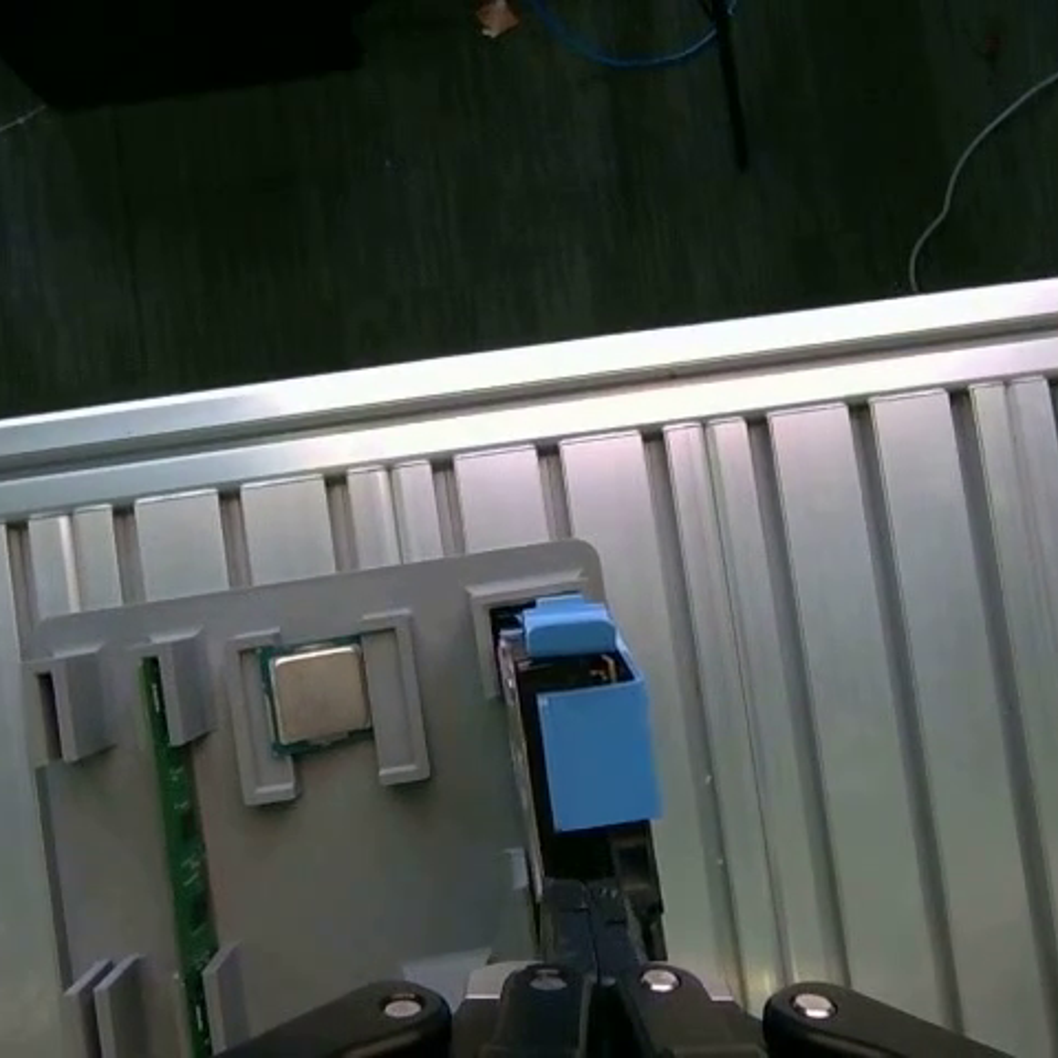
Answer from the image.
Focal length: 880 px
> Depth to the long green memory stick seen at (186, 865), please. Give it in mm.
292 millimetres.
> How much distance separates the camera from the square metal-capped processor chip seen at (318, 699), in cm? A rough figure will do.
30 centimetres.
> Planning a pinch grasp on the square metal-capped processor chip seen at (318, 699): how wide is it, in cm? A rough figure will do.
3 centimetres.
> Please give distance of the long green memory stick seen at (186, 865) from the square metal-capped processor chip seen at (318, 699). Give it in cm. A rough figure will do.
7 centimetres.
